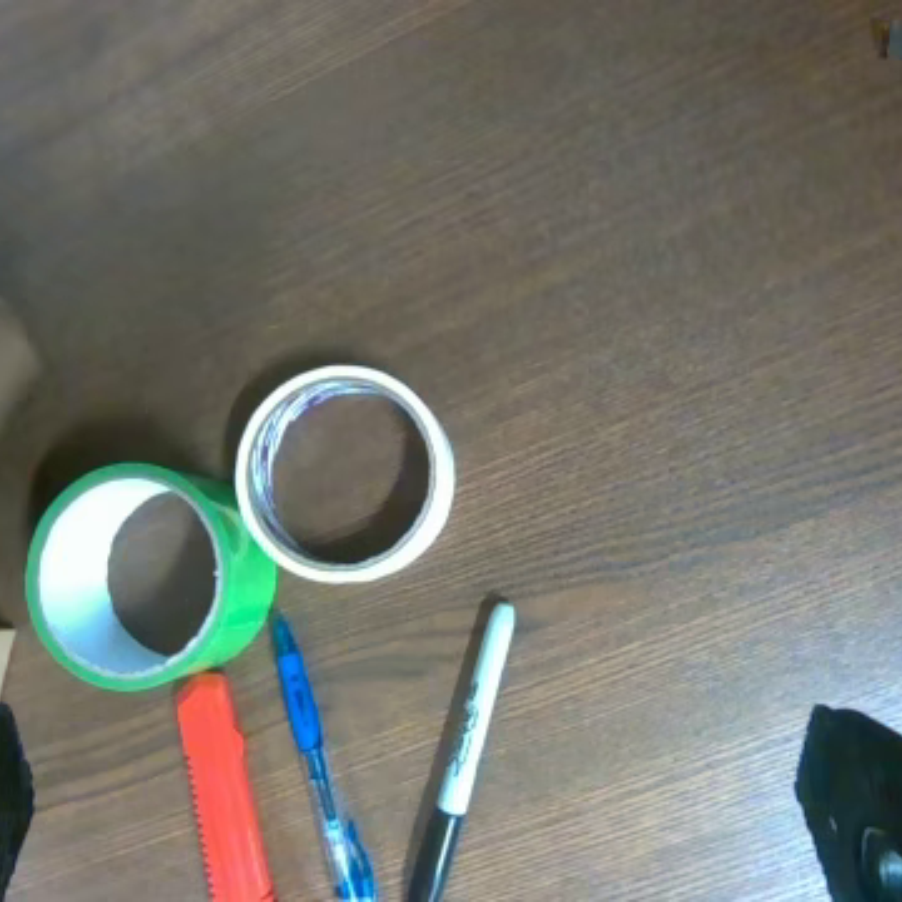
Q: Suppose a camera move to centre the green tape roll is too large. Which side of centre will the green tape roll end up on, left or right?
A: right
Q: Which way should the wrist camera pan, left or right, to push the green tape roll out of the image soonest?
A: right
